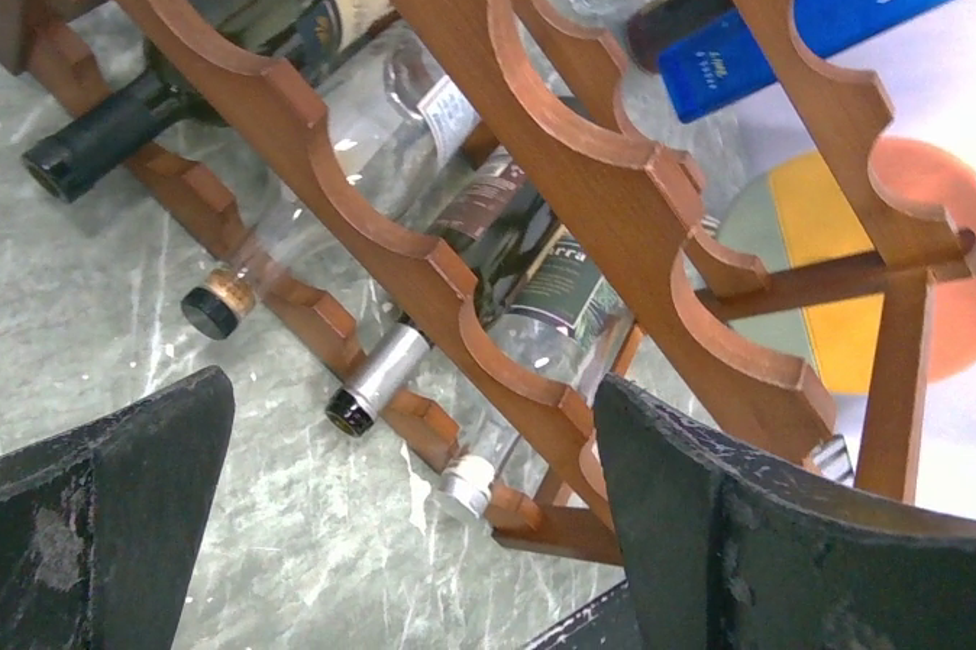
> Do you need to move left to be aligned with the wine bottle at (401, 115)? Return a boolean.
true
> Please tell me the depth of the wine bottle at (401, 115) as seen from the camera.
35.9 cm
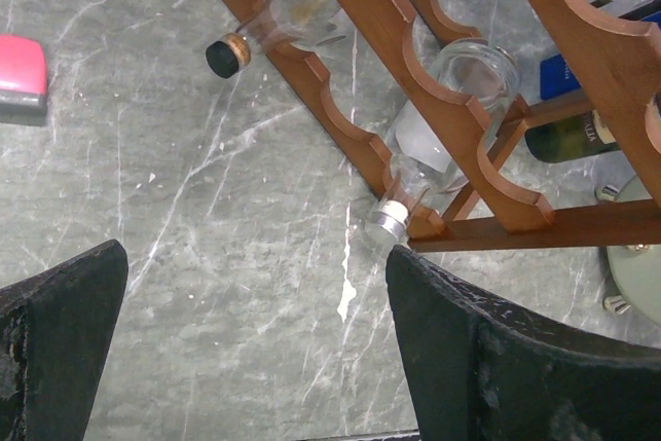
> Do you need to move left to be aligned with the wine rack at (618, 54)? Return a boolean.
false
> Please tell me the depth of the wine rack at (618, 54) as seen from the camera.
22.8 cm
